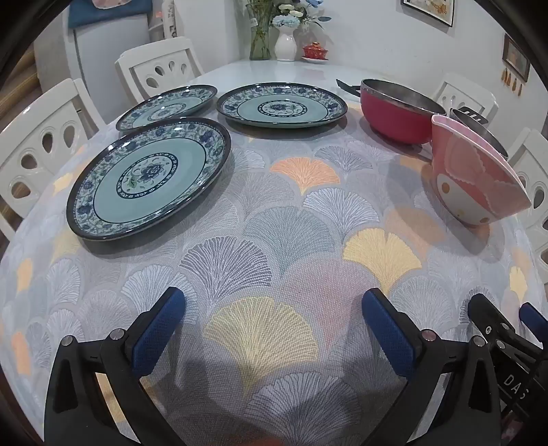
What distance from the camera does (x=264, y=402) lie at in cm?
7.3

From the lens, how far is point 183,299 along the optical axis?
0.333ft

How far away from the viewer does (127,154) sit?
0.191m

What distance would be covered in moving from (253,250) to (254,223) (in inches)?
0.82

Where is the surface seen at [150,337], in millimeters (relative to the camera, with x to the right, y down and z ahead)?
(-48, 43, 66)

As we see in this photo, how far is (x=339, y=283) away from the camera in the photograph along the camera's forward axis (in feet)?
0.365

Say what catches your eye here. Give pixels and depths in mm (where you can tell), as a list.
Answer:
- fan-patterned cloth (274,240): 129 mm
- red steel-lined bowl (397,113): 168 mm
- small red lidded cup (315,51): 604 mm
- pink cartoon bowl (476,178)

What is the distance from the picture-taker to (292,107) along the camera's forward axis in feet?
0.835

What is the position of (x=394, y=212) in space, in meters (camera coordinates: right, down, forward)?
(0.095, -0.013, 0.144)

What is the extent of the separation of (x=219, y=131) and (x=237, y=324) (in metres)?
0.171

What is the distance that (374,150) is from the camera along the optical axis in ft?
0.648

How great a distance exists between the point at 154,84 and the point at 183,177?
58.2cm

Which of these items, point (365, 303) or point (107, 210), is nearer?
point (365, 303)

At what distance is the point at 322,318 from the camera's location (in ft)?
0.326

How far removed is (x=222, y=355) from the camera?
0.087 meters

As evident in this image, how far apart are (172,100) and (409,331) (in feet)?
1.426

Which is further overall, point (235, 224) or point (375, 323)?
point (235, 224)

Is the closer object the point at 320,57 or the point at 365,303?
the point at 365,303
